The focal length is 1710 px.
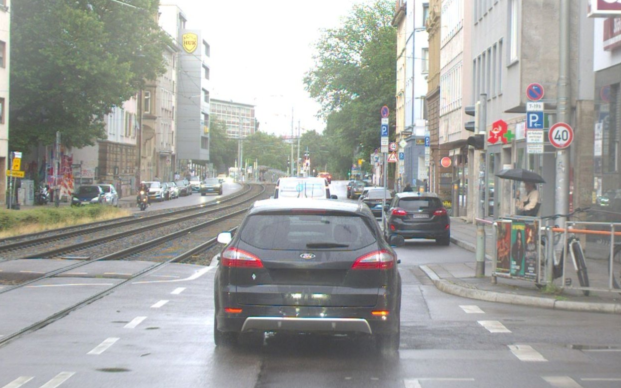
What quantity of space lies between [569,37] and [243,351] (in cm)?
2579

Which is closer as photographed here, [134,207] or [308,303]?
[308,303]

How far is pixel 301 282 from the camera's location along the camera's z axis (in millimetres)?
15413

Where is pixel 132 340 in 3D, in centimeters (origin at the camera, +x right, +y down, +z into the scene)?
(-181, 149, 1751)

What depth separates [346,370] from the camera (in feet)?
51.2

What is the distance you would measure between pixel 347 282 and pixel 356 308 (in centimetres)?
25

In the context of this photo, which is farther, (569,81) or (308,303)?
(569,81)

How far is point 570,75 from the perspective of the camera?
4000cm

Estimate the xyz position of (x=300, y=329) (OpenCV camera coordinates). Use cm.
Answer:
(-9, 121, 1537)

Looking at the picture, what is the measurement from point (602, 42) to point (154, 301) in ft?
63.3

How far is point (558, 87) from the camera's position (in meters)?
39.8

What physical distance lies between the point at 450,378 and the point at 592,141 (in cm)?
2575

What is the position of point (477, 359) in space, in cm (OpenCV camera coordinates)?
(154, 153, 1585)

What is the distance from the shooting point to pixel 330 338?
1617 cm

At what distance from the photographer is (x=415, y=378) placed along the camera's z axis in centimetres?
1461

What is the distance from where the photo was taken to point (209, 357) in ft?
51.0

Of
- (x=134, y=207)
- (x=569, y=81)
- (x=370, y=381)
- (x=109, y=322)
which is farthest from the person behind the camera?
(x=134, y=207)

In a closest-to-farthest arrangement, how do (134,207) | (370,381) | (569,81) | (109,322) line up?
(370,381), (109,322), (569,81), (134,207)

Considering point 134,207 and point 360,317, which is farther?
point 134,207

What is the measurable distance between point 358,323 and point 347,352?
0.30 metres

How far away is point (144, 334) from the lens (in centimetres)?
1830

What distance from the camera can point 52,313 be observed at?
2083 cm

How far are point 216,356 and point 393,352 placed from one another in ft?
5.48
